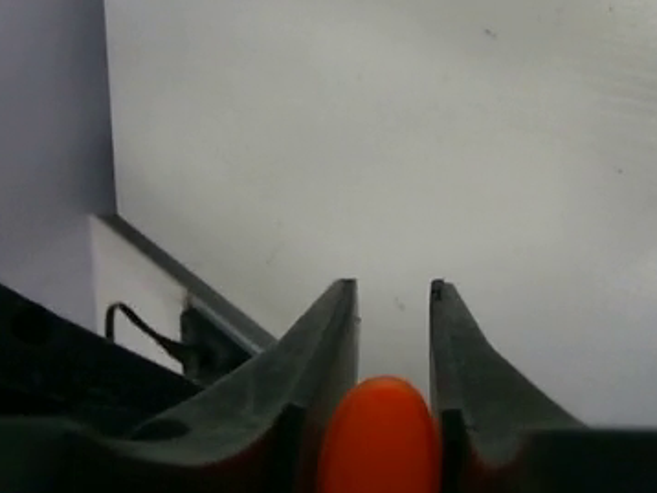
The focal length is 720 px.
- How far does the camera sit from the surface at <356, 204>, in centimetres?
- Looks like 41.2 centimetres.
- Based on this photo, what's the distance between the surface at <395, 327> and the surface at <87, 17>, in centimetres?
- Approximately 45.3 centimetres.
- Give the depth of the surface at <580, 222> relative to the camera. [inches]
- Close to 11.5 inches.
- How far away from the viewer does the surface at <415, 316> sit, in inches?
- Looks like 15.4 inches.
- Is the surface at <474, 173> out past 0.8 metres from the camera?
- no
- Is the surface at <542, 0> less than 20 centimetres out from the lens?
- no
